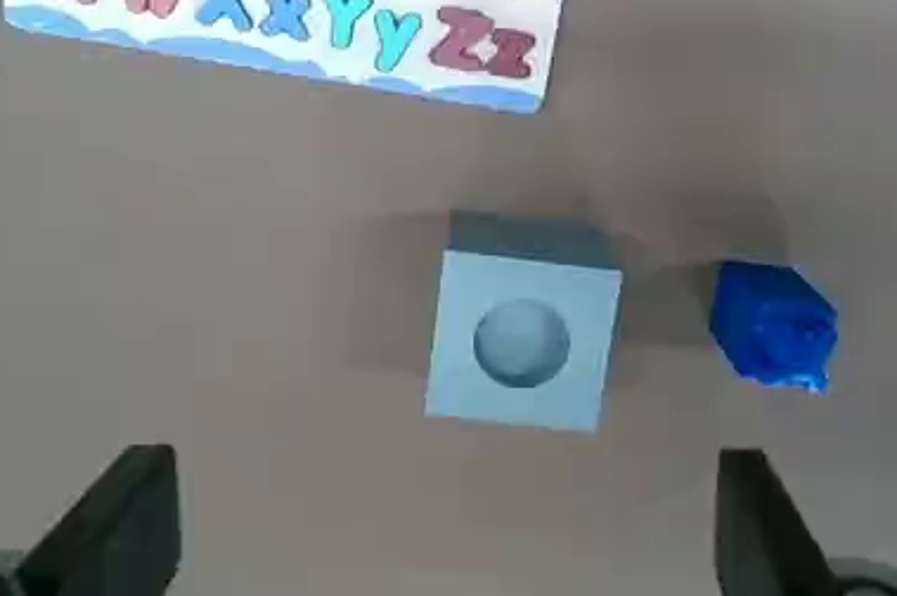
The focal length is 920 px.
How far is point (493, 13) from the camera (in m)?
0.506
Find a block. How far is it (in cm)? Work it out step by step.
Position in the image: (531, 292)
Opposite edges: (514, 424), (538, 222)
Size in the image = sqrt((538 - 514)^2 + (424 - 222)^2) = 203 px
Real size ≈ 10.9 cm
Depth = focal length * real size / size in the image = 920 * 10.9 / 203 = 49.4 cm
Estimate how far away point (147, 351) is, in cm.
54.6
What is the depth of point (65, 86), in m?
0.512
